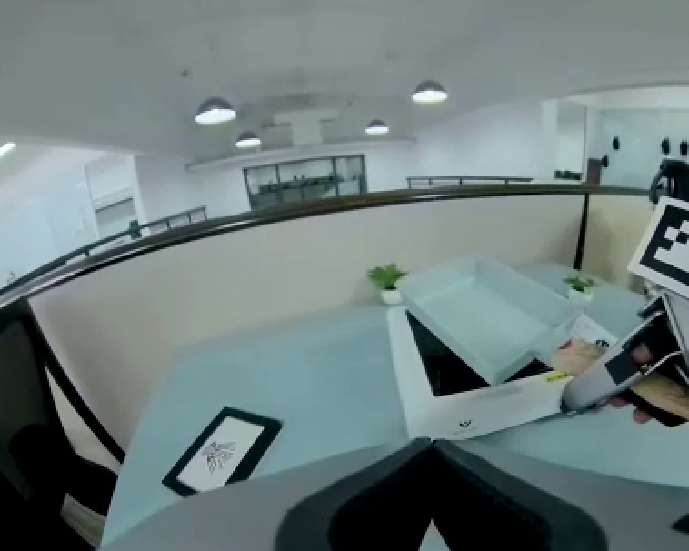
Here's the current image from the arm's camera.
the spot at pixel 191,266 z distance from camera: 63.2 cm.
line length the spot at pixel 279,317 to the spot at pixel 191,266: 23.6 cm.
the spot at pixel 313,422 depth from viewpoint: 37.9 cm.
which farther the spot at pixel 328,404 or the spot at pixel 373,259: The spot at pixel 373,259.
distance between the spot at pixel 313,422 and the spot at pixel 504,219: 75.9 cm.
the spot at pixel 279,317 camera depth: 70.9 cm.
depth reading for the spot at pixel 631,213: 79.0 cm.
